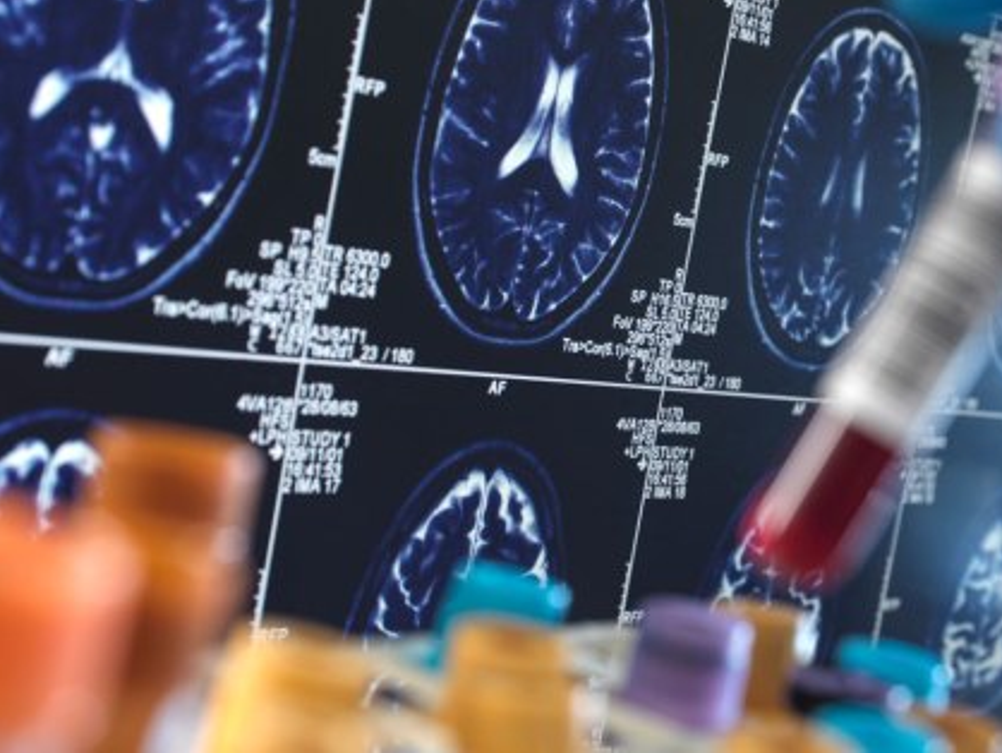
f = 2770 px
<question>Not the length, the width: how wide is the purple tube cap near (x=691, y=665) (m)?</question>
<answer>0.017 m</answer>
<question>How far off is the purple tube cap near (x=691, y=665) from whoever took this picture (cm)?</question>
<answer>34.5 cm</answer>
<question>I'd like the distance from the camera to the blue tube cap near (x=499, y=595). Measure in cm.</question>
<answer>36.2 cm</answer>
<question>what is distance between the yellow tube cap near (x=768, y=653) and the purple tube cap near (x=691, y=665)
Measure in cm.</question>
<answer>2.4 cm</answer>
